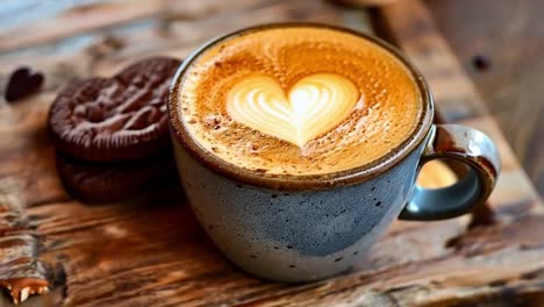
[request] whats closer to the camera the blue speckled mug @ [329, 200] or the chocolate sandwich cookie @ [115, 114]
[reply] That would be the blue speckled mug.
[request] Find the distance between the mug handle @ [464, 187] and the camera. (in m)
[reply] The depth is 0.416 meters.
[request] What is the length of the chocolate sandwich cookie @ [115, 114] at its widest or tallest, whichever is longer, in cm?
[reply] I'd guess 5.8 centimeters.
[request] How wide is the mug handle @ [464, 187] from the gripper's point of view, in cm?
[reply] 2.7 centimeters, roughly.
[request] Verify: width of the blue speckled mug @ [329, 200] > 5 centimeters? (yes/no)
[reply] yes
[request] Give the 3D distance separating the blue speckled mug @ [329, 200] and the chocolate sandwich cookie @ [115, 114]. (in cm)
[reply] I'd say 11.2 centimeters.
